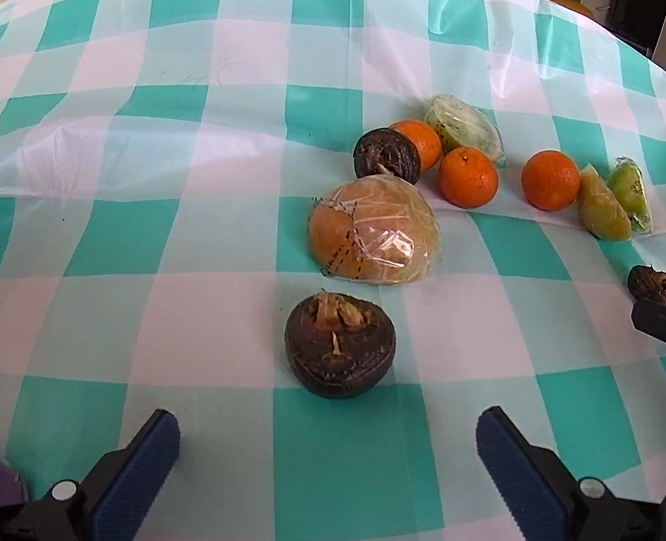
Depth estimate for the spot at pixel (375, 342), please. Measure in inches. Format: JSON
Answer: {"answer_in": 4.8}
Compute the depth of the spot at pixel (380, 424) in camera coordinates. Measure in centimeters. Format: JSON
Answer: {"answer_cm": 12.2}
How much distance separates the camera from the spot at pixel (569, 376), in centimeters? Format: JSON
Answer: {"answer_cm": 14.3}
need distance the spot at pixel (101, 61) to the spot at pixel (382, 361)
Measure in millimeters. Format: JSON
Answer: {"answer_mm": 297}
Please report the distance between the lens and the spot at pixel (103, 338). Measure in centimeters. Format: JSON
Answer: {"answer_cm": 13.3}
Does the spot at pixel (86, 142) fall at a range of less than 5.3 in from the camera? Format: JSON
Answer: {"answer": false}
